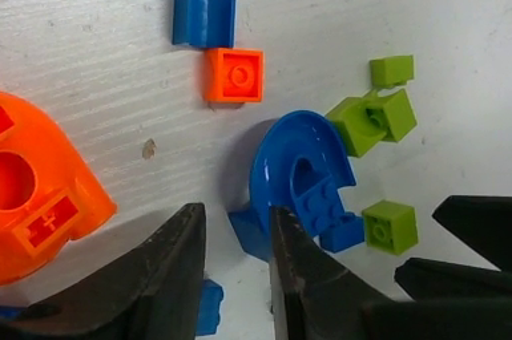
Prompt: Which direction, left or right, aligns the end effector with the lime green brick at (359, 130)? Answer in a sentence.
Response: To grasp the lime green brick at (359, 130), the jaws have to slide right.

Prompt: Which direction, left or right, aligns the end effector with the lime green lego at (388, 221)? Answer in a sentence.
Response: To grasp the lime green lego at (388, 221), the jaws have to slide right.

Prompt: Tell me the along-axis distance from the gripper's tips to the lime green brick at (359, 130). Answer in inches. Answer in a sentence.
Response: Along the gripper's pointing direction, the lime green brick at (359, 130) lies ahead of the fingertips by 1.7 inches.

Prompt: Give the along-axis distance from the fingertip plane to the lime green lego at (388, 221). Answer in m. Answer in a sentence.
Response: The approach-axis offset between the TCP and the lime green lego at (388, 221) is 0.025 metres.

